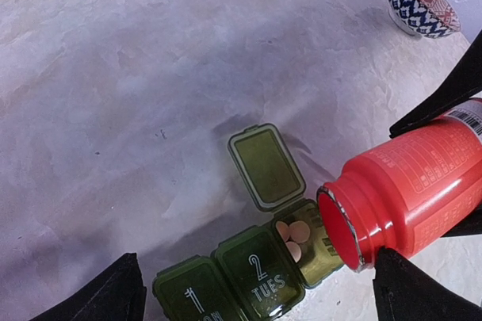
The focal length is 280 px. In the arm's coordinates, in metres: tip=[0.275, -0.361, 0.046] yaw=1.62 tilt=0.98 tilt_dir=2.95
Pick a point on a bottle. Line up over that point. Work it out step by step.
Bottle: at (402, 193)
Going straight down, the gripper lands at: (245, 269)
Error right in the image ≈ 0.042 m
Error up in the image ≈ 0.022 m
Image right, in the arm's axes = (cos(yaw), sin(yaw)) = (cos(1.62), sin(1.62)) = (-0.049, 0.999)
Image up, in the arm's axes = (-sin(yaw), cos(yaw)) = (-0.999, -0.049)
Move = error right × image right + error up × image up = 0.042 × (-0.049, 0.999) + 0.022 × (-0.999, -0.049) = (-0.024, 0.041) m
Target = tip + move = (0.275, -0.361) + (-0.024, 0.041) = (0.251, -0.320) m
Length of the move = √((-0.024)² + 0.041²) = 0.048 m
Lined up to begin with (within 0.02 m)? 0.048 ≥ 0.02, so no
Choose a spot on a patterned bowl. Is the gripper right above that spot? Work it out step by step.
Patterned bowl: at (420, 11)
Going straight down, the gripper lands at: (245, 269)
Error right in the image ≈ 0.185 m
Error up in the image ≈ 0.226 m
Image right, in the arm's axes = (cos(yaw), sin(yaw)) = (cos(1.62), sin(1.62)) = (-0.049, 0.999)
Image up, in the arm's axes = (-sin(yaw), cos(yaw)) = (-0.999, -0.049)
Move = error right × image right + error up × image up = 0.185 × (-0.049, 0.999) + 0.226 × (-0.999, -0.049) = (-0.235, 0.174) m
Target = tip + move = (0.275, -0.361) + (-0.235, 0.174) = (0.040, -0.187) m
Length of the move = √((-0.235)² + 0.174²) = 0.292 m
Lined up (within 0.02 m)? 0.292 ≥ 0.02, so no
